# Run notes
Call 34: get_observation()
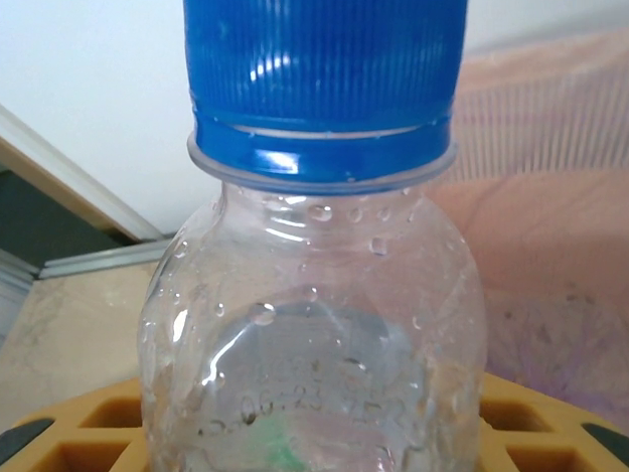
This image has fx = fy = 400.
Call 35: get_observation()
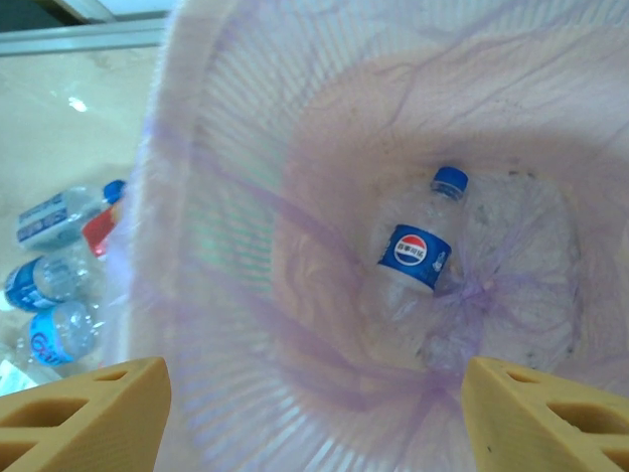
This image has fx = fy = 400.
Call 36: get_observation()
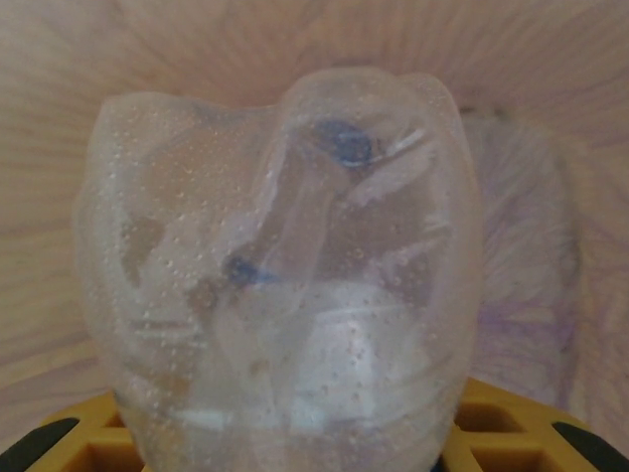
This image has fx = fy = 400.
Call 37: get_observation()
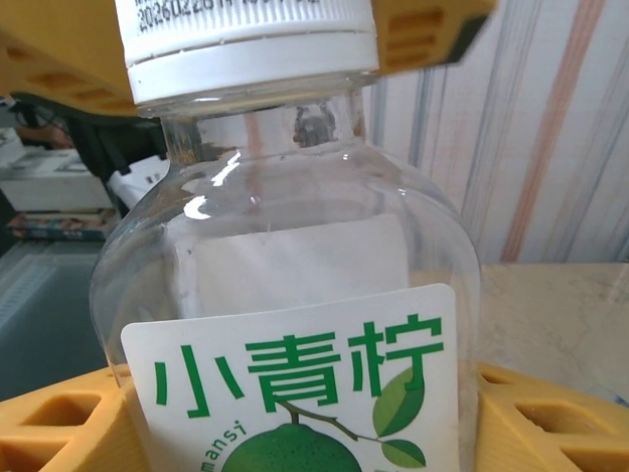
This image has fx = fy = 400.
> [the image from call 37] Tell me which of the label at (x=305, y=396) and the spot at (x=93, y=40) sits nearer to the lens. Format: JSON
{"estimate": "label at (x=305, y=396)"}
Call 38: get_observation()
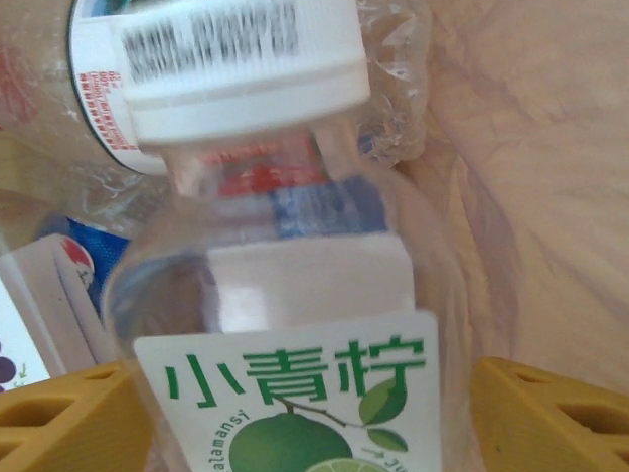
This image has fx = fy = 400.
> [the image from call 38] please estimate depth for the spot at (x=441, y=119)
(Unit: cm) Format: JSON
{"estimate_cm": 21.7}
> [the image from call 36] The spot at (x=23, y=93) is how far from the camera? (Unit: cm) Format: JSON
{"estimate_cm": 9.7}
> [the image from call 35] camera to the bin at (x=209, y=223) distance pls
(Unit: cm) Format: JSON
{"estimate_cm": 16.1}
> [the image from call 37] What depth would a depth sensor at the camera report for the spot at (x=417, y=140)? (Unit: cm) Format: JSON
{"estimate_cm": 69.5}
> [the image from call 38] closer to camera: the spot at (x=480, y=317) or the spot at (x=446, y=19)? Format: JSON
{"estimate": "spot at (x=446, y=19)"}
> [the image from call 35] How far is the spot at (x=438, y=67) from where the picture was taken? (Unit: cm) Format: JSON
{"estimate_cm": 23.7}
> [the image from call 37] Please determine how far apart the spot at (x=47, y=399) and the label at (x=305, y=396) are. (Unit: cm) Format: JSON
{"estimate_cm": 4.7}
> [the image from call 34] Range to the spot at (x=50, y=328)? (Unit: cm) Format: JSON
{"estimate_cm": 72.2}
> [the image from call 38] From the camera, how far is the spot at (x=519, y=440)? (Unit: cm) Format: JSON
{"estimate_cm": 7.3}
